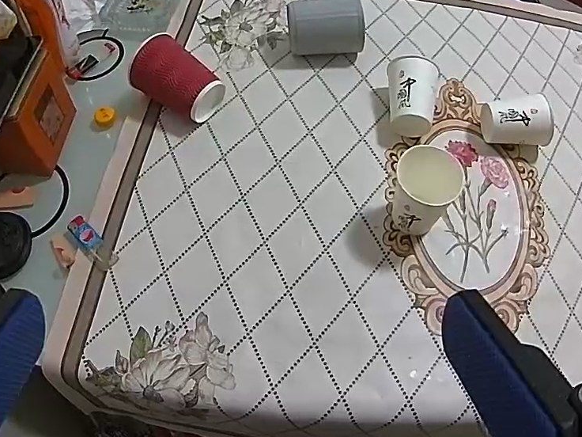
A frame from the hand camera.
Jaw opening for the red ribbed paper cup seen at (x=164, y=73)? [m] 0.072 m
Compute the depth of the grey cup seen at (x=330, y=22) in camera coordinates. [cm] 64.8 cm
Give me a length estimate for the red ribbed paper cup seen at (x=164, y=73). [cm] 12.7 cm
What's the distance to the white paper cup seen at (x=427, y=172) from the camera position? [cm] 48.5 cm
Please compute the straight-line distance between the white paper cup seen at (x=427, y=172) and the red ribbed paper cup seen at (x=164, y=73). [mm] 339 mm
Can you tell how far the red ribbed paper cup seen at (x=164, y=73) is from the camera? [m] 0.607 m
